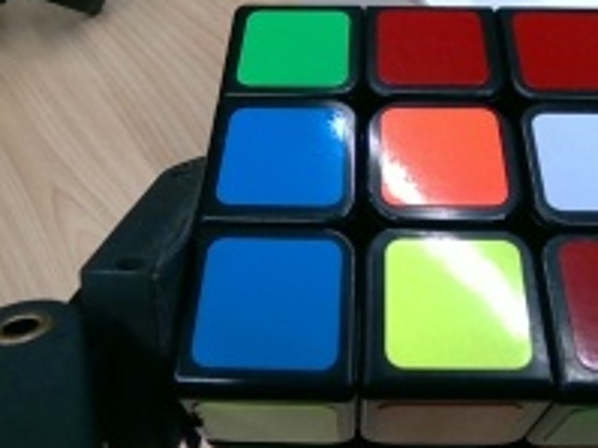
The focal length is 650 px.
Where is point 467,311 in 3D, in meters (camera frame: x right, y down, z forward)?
(0.019, 0.010, 0.074)

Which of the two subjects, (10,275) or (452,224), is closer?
(452,224)

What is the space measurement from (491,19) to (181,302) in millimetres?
62

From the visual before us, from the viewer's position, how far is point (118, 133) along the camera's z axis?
0.360 meters

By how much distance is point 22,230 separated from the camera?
1.089 feet

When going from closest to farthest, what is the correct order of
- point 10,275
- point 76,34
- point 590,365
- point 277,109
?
point 590,365, point 277,109, point 10,275, point 76,34

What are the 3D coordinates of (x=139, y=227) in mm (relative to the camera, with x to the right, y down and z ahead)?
(-19, 0, 83)

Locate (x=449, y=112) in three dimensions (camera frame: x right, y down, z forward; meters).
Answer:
(0.021, -0.015, 0.088)

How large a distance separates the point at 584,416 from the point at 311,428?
3.2 centimetres

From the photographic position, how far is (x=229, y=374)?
74mm

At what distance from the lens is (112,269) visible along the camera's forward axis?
74mm

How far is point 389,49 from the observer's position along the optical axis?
95 millimetres

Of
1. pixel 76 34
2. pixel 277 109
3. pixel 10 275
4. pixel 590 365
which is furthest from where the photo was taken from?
pixel 76 34

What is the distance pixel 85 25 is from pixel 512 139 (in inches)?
14.93

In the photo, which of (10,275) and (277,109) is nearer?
(277,109)

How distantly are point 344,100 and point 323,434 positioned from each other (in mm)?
45

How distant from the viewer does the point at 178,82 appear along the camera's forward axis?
37.6 cm

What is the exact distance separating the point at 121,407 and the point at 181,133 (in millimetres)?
286

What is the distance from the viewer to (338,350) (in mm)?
73

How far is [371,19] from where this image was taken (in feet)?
0.323

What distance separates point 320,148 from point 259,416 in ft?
0.113

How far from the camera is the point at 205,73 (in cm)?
37.7

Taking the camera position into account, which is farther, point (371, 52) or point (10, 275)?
point (10, 275)
